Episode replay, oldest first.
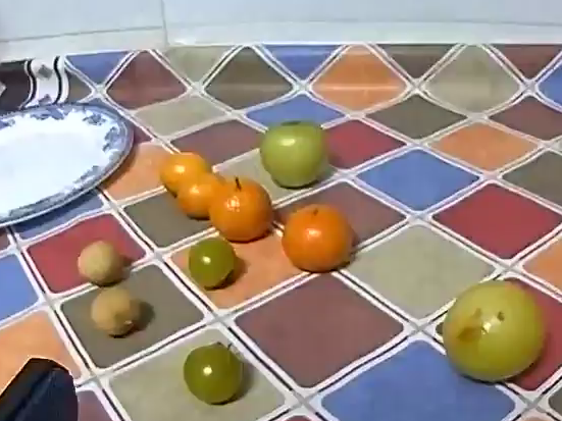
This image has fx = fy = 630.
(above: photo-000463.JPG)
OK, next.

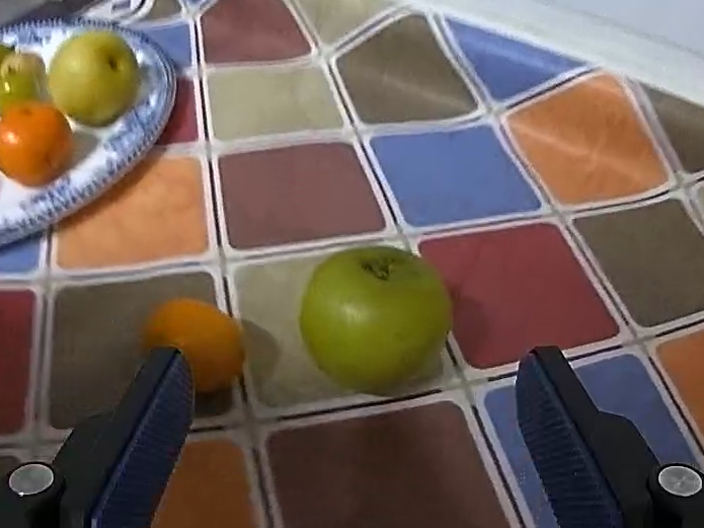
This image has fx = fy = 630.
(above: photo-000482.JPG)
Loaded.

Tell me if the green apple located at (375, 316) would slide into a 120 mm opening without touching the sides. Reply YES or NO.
YES

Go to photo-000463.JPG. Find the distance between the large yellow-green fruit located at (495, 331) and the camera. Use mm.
Looks like 273 mm.

